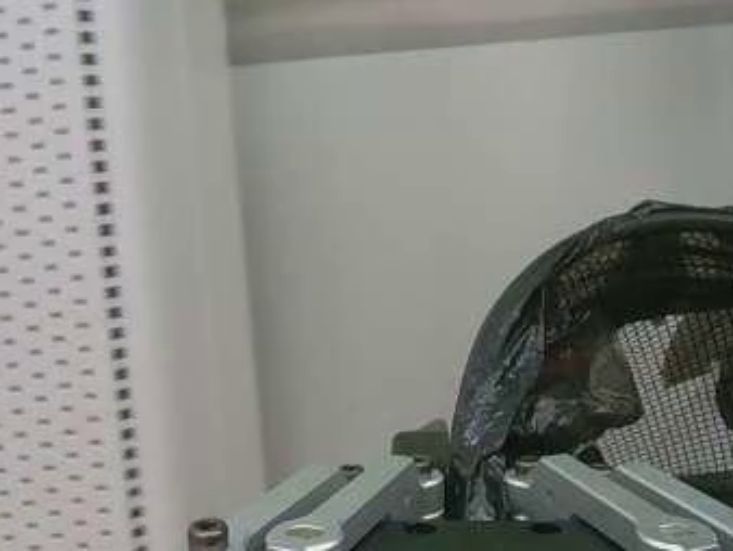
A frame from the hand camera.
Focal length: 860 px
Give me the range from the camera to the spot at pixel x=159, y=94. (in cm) about 61.0cm
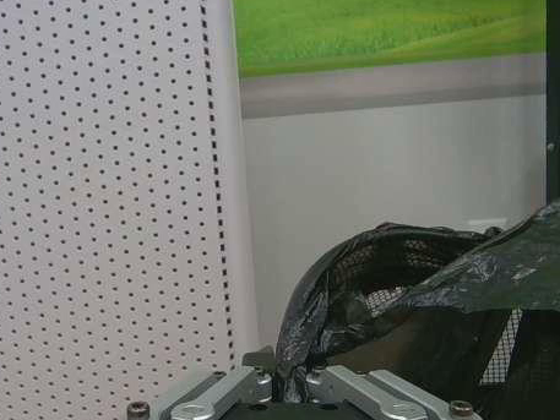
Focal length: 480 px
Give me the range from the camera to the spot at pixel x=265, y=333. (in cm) about 104.2cm
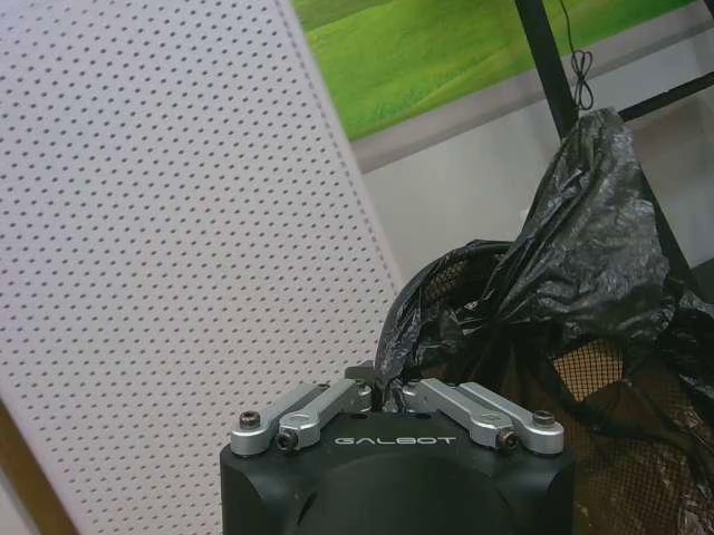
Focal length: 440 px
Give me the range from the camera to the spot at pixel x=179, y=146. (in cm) about 55.9cm
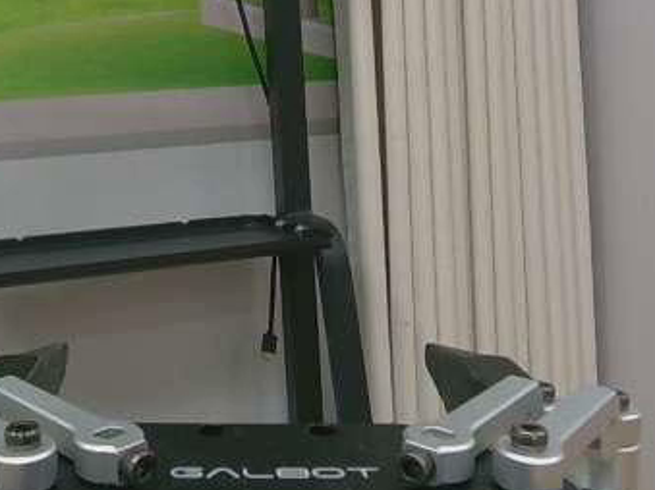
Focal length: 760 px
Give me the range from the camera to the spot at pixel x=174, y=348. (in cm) about 115.7cm
